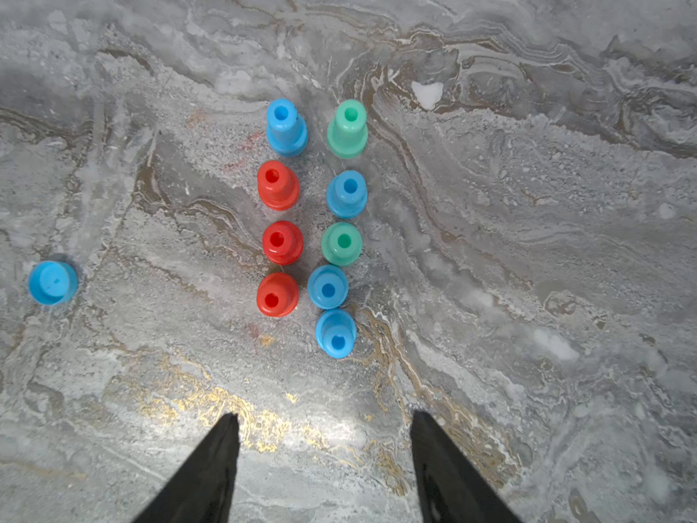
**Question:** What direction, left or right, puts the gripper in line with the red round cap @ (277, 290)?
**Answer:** Left.

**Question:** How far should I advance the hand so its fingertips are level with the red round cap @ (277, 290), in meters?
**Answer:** Approximately 0.08 meters.

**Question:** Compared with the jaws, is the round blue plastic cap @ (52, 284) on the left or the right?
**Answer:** Left.

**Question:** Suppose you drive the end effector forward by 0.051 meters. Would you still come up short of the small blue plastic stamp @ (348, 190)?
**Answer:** Yes.

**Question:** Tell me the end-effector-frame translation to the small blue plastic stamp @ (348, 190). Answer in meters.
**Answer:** Right 0.01 meters; up 0.05 meters; forward 0.11 meters.

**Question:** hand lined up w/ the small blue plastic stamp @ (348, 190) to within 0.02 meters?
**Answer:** No.

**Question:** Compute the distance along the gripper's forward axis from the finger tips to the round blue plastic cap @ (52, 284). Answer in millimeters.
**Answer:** Approximately 101 millimeters.

